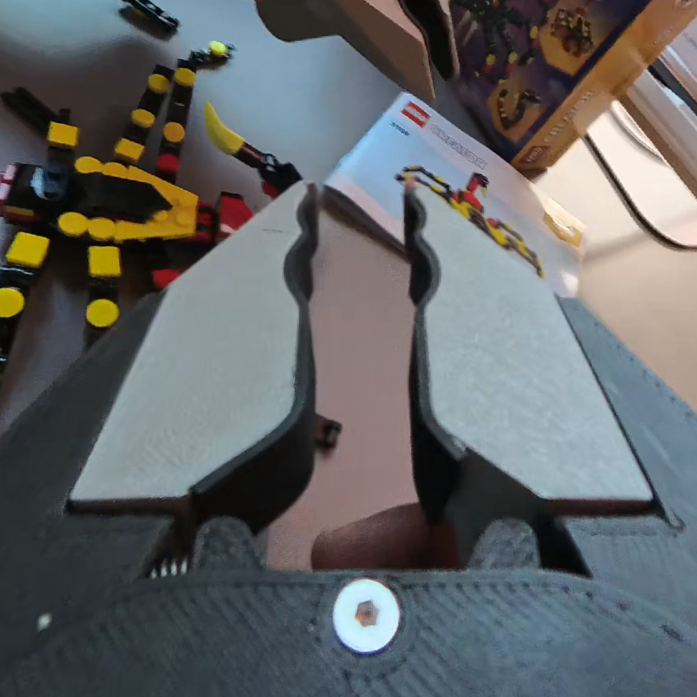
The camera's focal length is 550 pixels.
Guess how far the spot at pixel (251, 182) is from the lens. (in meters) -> About 0.226 m.
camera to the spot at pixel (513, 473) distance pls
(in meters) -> Estimated at 0.070 m.
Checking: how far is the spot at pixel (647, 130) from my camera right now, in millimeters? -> Roughly 285 mm from the viewpoint.
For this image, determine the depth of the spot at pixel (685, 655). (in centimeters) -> 5.3 cm.
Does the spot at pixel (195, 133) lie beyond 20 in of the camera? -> No
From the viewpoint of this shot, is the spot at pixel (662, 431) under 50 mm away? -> No
